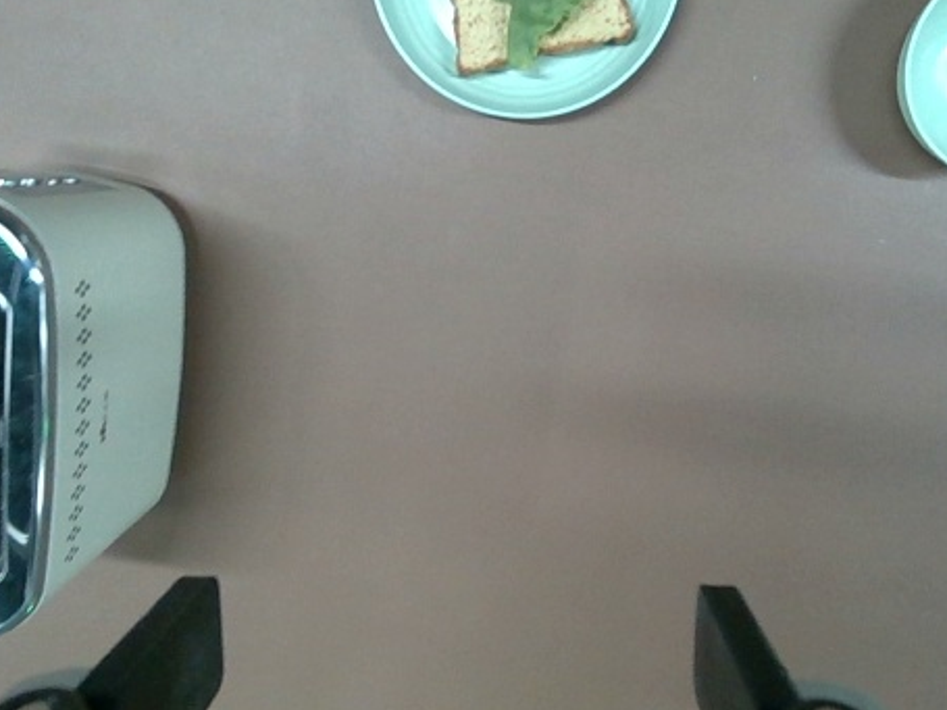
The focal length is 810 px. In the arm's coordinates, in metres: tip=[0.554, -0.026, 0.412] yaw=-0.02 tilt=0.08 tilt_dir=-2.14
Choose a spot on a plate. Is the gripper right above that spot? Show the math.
Plate: pixel (567, 84)
Going straight down, the gripper lands at: (521, 318)
Offset right in the image ≈ 0.035 m
Offset up in the image ≈ 0.158 m
Image right, in the arm's axes = (cos(yaw), sin(yaw)) = (cos(-0.02), sin(-0.02)) = (1.000, -0.020)
Image up, in the arm's axes = (-sin(yaw), cos(yaw)) = (0.020, 1.000)
Move = offset right × image right + offset up × image up = 0.035 × (1.000, -0.020) + 0.158 × (0.020, 1.000) = (0.038, 0.157) m
New position = tip + move = (0.554, -0.026) + (0.038, 0.157) = (0.592, 0.131) m
Distance to move = √(0.038² + 0.157²) = 0.162 m
Lined up (within 0.02 m)? 0.162 ≥ 0.02, so no
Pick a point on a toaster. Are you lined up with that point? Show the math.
Toaster: pixel (11, 302)
Going straight down, the gripper lands at: (521, 318)
Offset right in the image ≈ -0.250 m
Offset up in the image ≈ 0.039 m
Image right, in the arm's axes = (cos(yaw), sin(yaw)) = (cos(-0.02), sin(-0.02)) = (1.000, -0.020)
Image up, in the arm's axes = (-sin(yaw), cos(yaw)) = (0.020, 1.000)
Move = offset right × image right + offset up × image up = -0.250 × (1.000, -0.020) + 0.039 × (0.020, 1.000) = (-0.249, 0.044) m
New position = tip + move = (0.554, -0.026) + (-0.249, 0.044) = (0.305, 0.018) m
Distance to move = √((-0.249)² + 0.044²) = 0.253 m
Lined up (within 0.02 m)? 0.253 ≥ 0.02, so no
